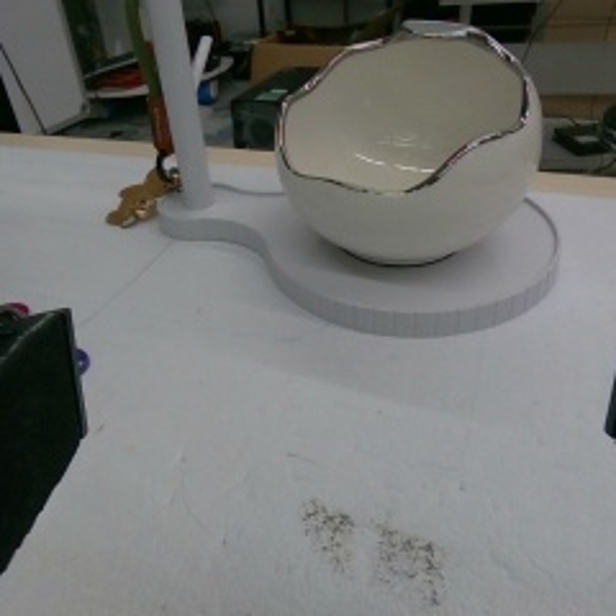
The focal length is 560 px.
Input: Quick check: is the bowl seen at (409, 142) less than 3.3 in wide?
Output: No.
Input: which way must the bowl seen at (409, 142) travel sideways to end up centred in the photo?
Output: Left.
